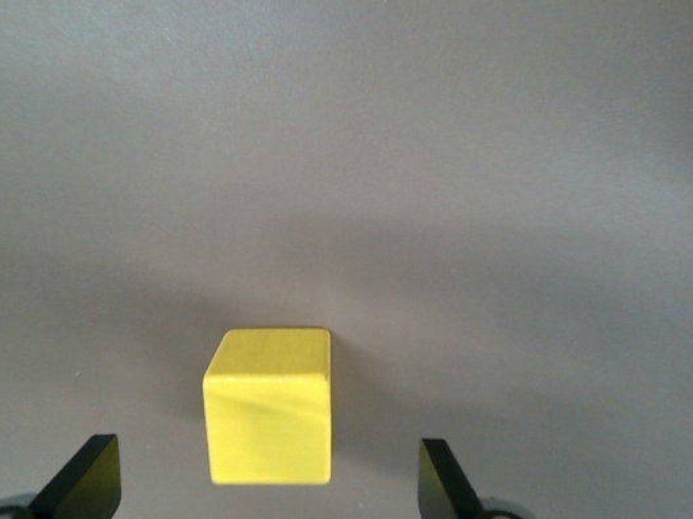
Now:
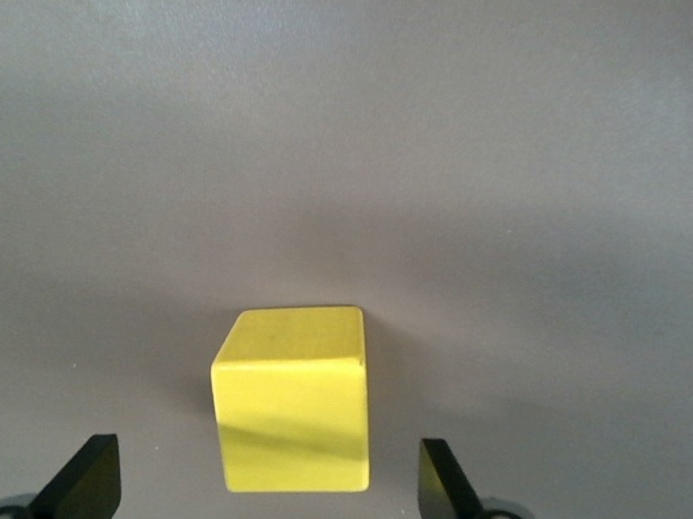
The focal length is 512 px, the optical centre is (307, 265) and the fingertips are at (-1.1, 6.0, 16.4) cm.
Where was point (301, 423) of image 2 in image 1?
[276, 427]
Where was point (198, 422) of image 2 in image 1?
[188, 422]
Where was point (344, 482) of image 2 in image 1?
[310, 476]
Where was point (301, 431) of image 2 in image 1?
[275, 433]
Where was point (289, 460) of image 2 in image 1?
[265, 457]
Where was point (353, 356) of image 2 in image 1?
[320, 372]
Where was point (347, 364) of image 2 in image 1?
[314, 379]
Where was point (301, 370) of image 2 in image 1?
[277, 383]
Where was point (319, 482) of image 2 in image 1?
[290, 475]
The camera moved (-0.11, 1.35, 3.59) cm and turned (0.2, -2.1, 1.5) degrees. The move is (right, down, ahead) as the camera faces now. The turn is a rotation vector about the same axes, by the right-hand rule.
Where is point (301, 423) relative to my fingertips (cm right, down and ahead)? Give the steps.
In image 1: (276, 427)
Lens distortion: small
Without the rotation = (276, 427) rotated by (-0.2, 2.1, -1.5) degrees = (299, 429)
Shift in y = 429 - 423 = 6 px, too small to triangulate
Estimated depth ≈ 16.3 cm
Right of the camera = (x - centre x) * depth / focal length = (301 - 307) * 16.3 / 512 = -0.2 cm
Down from the camera = (y - centre y) * depth / focal length = (423 - 265) * 16.3 / 512 = 5.0 cm
Offset = (right, down, depth) - fingertips = (-0.2, 5.0, 16.3) - (-1.1, 6.0, 16.4) = (0.9, -1.0, -0.1) cm
Would the fingertips close on that exact spot? yes
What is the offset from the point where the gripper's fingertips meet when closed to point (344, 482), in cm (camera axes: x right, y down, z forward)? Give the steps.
In image 1: (310, 476)
Lens distortion: small, but the parallax is too slight for a reliable depth
Estimated depth ≈ 16.7 cm
Right of the camera = (x - centre x) * depth / focal length = (344 - 307) * 16.7 / 512 = 1.2 cm
Down from the camera = (y - centre y) * depth / focal length = (482 - 265) * 16.7 / 512 = 7.1 cm
Offset = (right, down, depth) - fingertips = (1.2, 7.1, 16.7) - (-1.1, 6.0, 16.4) = (2.3, 1.1, 0.3) cm
Would the fingertips close on that exact spot? maybe
